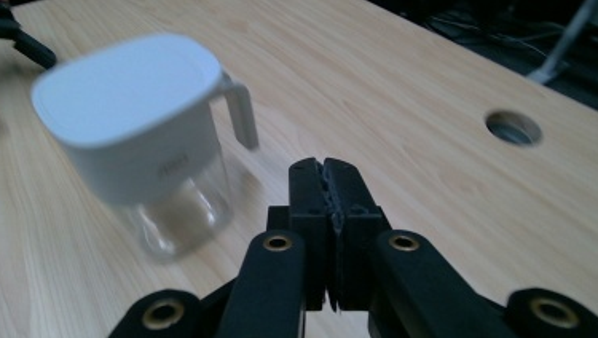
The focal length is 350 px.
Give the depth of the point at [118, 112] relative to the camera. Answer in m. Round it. ~0.16 meters
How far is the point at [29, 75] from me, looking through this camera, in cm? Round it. ~36 centimeters
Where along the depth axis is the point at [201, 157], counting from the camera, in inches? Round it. ~8 inches
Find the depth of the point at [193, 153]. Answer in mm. ~185 millimeters
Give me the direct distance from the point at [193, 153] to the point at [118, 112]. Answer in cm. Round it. ~4 centimeters
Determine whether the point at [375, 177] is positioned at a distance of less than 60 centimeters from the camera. yes
